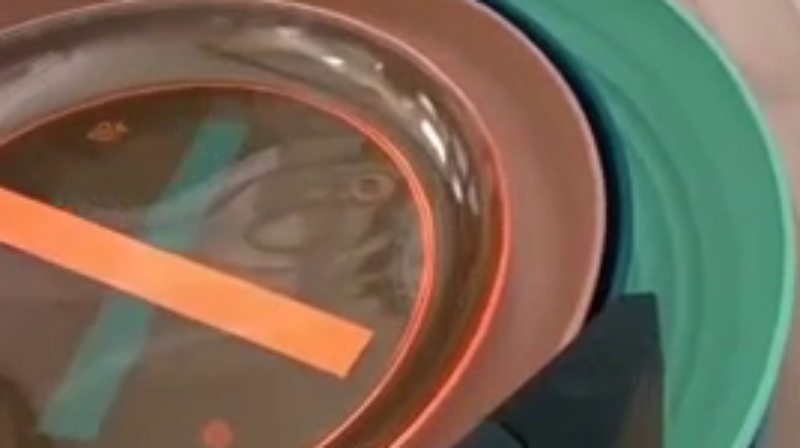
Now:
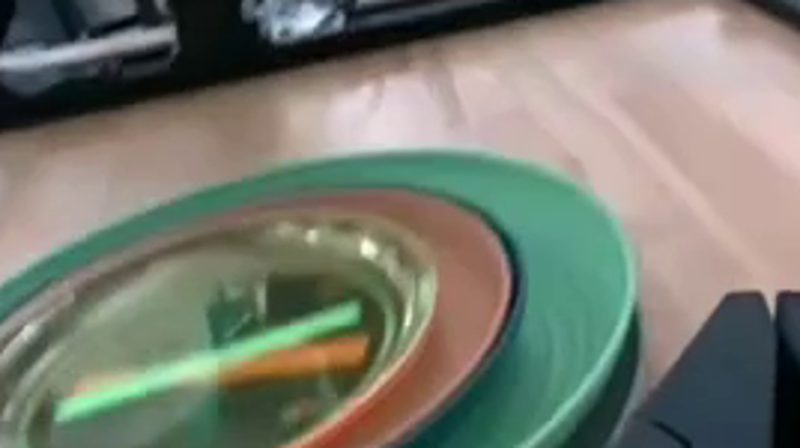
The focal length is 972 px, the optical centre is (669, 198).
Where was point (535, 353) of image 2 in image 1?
hidden
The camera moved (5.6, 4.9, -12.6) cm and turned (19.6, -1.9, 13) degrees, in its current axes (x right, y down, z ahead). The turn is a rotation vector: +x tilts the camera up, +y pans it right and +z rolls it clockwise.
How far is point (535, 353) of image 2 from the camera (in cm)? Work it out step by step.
Same point in image 1: hidden, so can't triangulate
Estimated depth ≈ 34.0 cm
